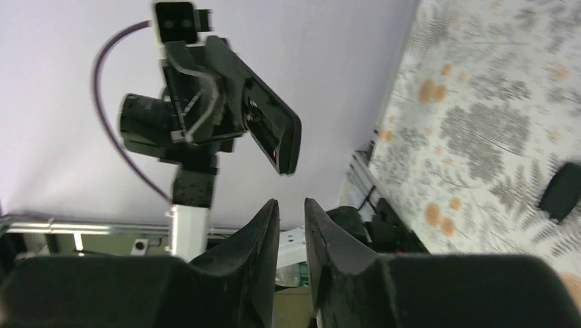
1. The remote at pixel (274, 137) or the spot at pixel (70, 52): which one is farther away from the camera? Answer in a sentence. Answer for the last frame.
Out of the remote at pixel (274, 137) and the spot at pixel (70, 52), the one further from the camera is the spot at pixel (70, 52).
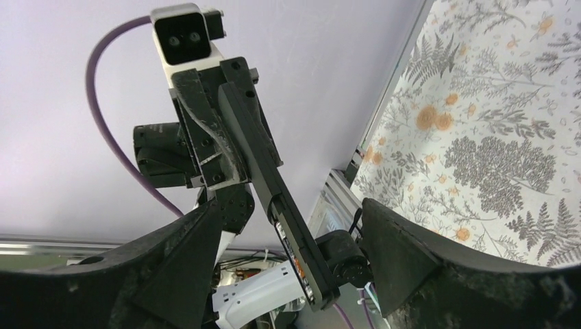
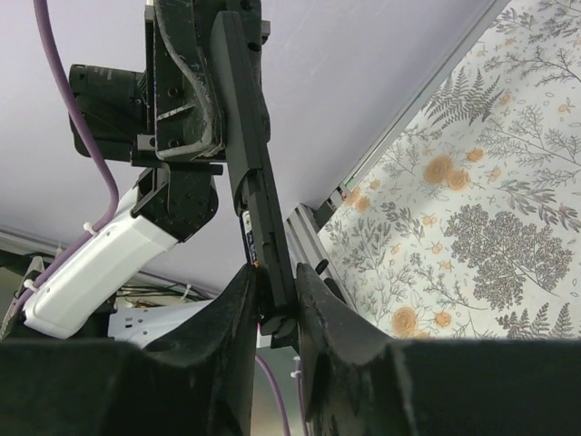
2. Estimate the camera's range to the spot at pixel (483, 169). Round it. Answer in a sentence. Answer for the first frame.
In camera coordinates, the spot at pixel (483, 169) has a depth of 39cm.
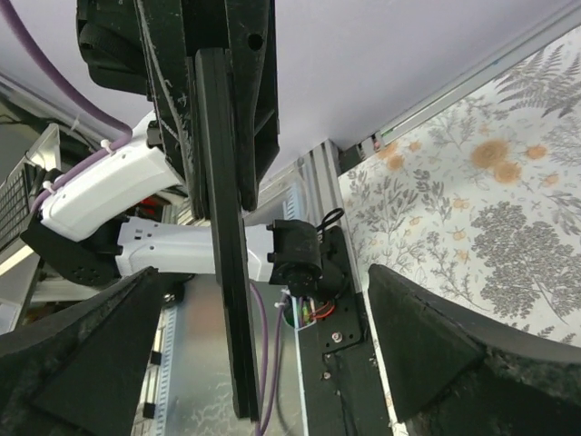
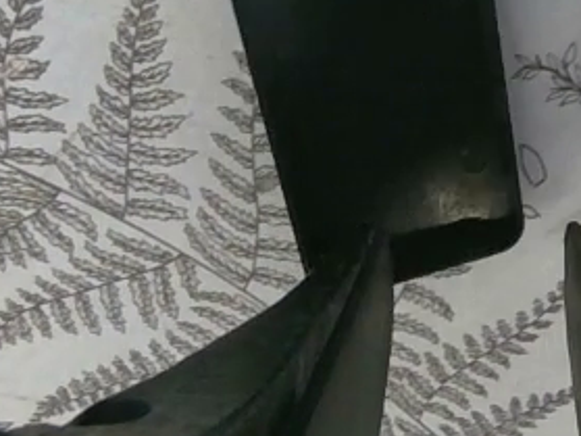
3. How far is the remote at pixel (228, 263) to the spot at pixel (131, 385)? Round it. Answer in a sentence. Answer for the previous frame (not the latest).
The distance separating the remote at pixel (228, 263) and the spot at pixel (131, 385) is roughly 6cm.
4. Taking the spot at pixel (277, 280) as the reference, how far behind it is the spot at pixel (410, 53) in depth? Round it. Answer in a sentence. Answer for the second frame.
Relative to the spot at pixel (277, 280), the spot at pixel (410, 53) is further back by 14cm.
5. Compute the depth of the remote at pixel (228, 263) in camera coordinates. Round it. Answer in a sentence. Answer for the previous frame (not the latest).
Relative to the camera, the remote at pixel (228, 263) sits at a depth of 15cm.
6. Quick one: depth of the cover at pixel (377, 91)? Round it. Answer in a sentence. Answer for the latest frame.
In camera coordinates, the cover at pixel (377, 91) has a depth of 14cm.
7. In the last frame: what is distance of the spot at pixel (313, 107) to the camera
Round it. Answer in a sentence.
The picture puts the spot at pixel (313, 107) at a depth of 14cm.
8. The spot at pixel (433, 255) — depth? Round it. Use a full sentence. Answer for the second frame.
The distance from the camera to the spot at pixel (433, 255) comes out to 8cm.
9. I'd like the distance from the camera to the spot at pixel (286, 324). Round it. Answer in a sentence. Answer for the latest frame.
The distance from the camera to the spot at pixel (286, 324) is 10cm.
